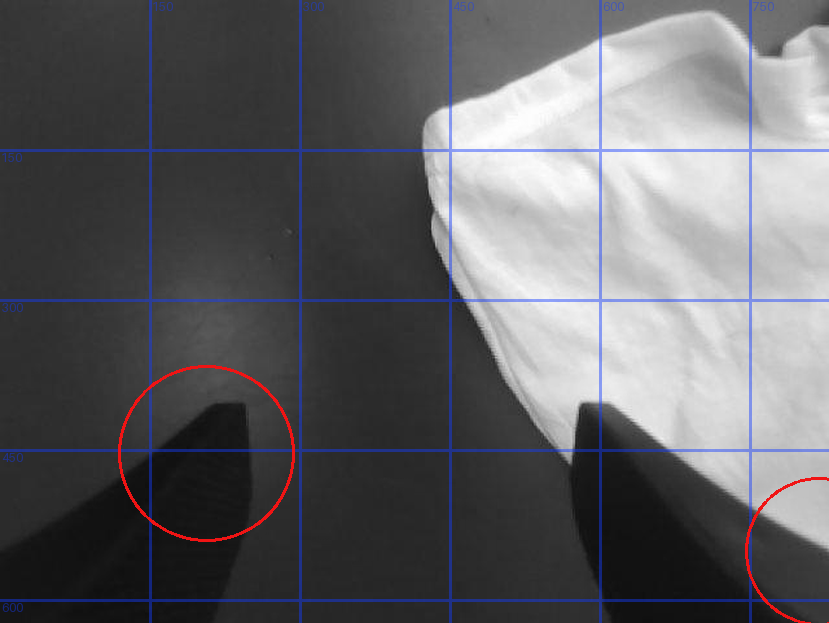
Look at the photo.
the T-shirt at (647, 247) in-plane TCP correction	Right: 3.4 inches; up: 0.0 inches
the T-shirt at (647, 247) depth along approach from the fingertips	4.7 inches
